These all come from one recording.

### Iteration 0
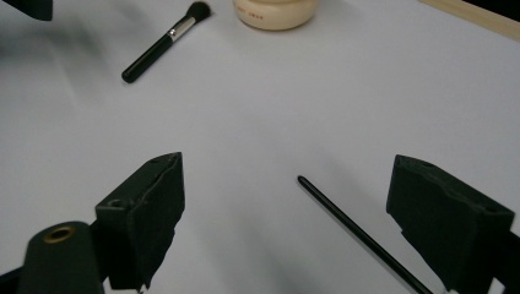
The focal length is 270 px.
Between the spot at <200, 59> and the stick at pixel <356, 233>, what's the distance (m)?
approx 0.227 meters


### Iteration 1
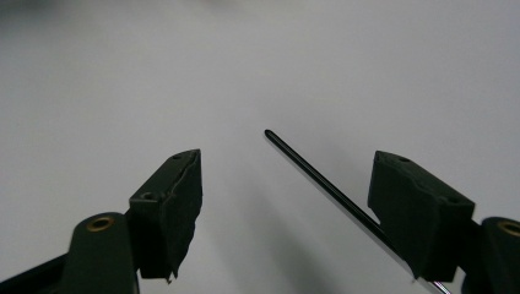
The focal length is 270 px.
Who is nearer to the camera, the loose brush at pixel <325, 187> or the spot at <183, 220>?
the spot at <183, 220>

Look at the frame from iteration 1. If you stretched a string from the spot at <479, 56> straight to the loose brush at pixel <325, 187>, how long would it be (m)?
Approximately 0.176 meters.


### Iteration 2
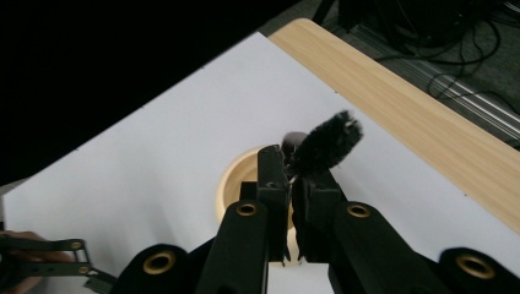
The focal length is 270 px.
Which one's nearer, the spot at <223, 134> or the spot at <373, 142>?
It's the spot at <373, 142>.

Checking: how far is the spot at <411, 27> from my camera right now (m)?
1.218 meters from the camera.

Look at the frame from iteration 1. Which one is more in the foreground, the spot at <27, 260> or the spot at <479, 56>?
The spot at <27, 260>.

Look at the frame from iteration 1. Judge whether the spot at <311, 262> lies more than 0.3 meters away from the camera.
No.

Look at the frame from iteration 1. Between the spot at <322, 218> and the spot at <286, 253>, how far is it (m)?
Estimated: 0.030 meters.

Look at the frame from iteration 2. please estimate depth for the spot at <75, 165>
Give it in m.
The spot at <75, 165> sits about 0.427 meters away.

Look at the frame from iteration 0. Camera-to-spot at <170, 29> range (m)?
The spot at <170, 29> sits about 0.323 meters away.

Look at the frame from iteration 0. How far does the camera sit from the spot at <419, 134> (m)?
Approximately 0.221 meters.

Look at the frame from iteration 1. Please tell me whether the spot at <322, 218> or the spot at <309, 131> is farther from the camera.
The spot at <309, 131> is deeper.

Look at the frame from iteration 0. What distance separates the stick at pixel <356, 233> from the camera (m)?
Around 0.175 meters.

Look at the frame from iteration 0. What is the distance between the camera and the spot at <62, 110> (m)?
0.249 meters.

